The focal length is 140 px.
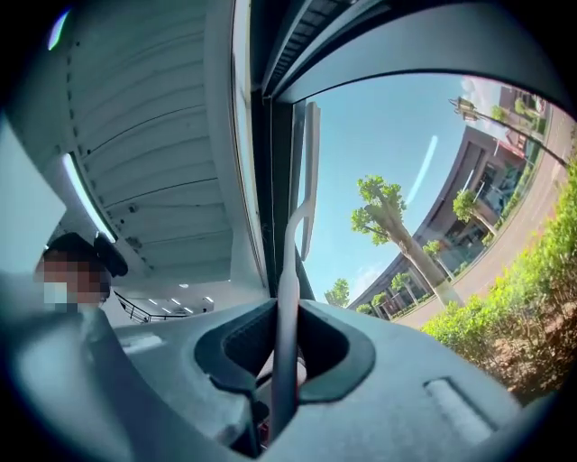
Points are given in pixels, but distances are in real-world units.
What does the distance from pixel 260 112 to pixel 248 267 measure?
785 mm

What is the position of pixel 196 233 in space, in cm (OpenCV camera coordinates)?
(-119.7, -1.1, 154.9)

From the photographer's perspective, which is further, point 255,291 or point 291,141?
point 255,291

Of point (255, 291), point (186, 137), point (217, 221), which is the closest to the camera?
point (255, 291)

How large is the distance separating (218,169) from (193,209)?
60.8 centimetres

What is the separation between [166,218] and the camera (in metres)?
1.298

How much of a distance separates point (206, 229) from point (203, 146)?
96.7 cm

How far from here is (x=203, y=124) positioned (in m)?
0.858

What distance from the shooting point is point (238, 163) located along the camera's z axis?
29.8 centimetres

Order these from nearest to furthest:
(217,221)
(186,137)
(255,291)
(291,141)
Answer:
(291,141) < (255,291) < (186,137) < (217,221)

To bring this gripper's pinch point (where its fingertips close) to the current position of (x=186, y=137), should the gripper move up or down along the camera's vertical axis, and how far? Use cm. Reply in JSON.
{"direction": "up", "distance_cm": 90.0}

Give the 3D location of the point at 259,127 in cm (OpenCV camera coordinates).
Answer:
(-7.2, -25.1, 27.0)

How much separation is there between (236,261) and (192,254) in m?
1.404

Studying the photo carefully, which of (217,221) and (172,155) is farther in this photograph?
(217,221)

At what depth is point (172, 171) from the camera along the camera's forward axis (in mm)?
1020

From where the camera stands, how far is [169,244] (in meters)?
1.530

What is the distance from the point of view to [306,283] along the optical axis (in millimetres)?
790

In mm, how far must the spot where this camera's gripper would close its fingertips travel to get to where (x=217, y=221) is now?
1671

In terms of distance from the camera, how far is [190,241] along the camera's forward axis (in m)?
1.603

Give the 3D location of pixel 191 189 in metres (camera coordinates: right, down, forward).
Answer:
(-1.009, -0.464, 1.192)

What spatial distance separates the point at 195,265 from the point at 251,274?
1.709 metres

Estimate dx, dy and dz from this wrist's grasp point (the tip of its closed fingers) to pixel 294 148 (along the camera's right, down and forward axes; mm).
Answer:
(21, -300, 249)

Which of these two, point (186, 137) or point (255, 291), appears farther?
point (186, 137)

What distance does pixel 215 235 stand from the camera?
1.646m

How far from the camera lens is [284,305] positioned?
9.6 centimetres

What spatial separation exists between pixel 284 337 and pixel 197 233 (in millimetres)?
1884
